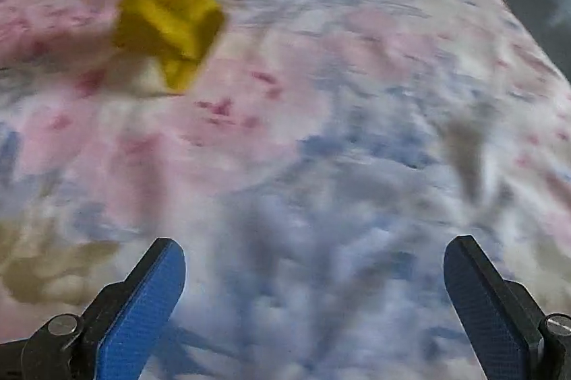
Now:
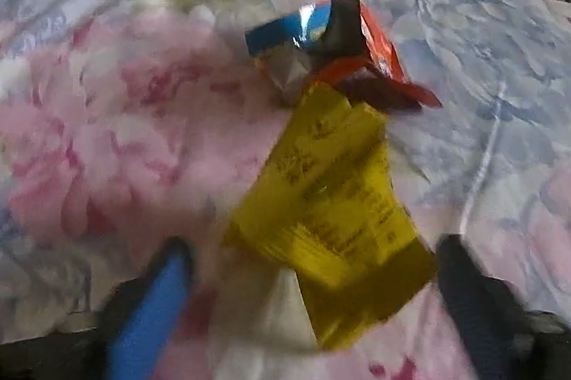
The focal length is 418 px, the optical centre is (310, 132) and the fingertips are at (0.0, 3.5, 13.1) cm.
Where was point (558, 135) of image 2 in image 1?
out of view
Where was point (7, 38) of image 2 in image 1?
out of view
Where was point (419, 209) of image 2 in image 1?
[244, 26]
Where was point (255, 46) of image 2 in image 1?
out of view
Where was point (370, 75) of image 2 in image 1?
out of view
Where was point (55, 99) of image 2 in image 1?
out of view
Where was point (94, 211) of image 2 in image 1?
[38, 43]
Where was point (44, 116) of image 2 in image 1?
[3, 6]
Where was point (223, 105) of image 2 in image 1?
out of view
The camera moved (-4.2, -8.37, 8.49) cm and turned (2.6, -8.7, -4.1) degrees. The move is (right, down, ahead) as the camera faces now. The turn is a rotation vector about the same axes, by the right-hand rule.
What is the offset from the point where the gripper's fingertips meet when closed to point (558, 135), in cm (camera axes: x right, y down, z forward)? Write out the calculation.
Same point in image 1: out of view, so can't triangulate
Depth ≈ 18.9 cm
Right of the camera ≈ 12.9 cm
Down from the camera ≈ 0.1 cm
Offset = (right, down, depth) - fingertips = (12.9, 0.1, 18.9) - (0.0, 3.5, 13.1) = (12.9, -3.4, 5.8) cm
Between the fingers? no
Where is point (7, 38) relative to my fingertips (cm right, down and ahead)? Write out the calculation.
Same point in image 1: out of view, so can't triangulate
Depth ≈ 20.8 cm
Right of the camera ≈ -19.2 cm
Down from the camera ≈ -6.0 cm
Offset = (right, down, depth) - fingertips = (-19.2, -6.0, 20.8) - (0.0, 3.5, 13.1) = (-19.2, -9.5, 7.7) cm
Between the fingers? no
